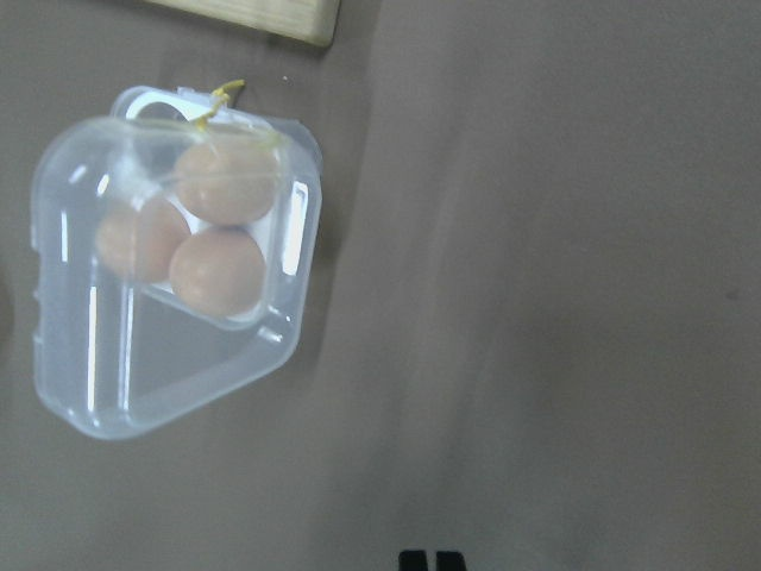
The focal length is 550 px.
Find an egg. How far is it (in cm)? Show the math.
Position in the image: (218, 268)
Endpoints: (169, 272), (264, 272)
Apparent span = 264 - 169 = 95 px
Real span ~ 4.4 cm
Distance = focal length * real span / apparent span = 550 * 4.4 / 95 = 25.5 cm
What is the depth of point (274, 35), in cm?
25.9
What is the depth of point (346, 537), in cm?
31.4
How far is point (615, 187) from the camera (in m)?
0.212
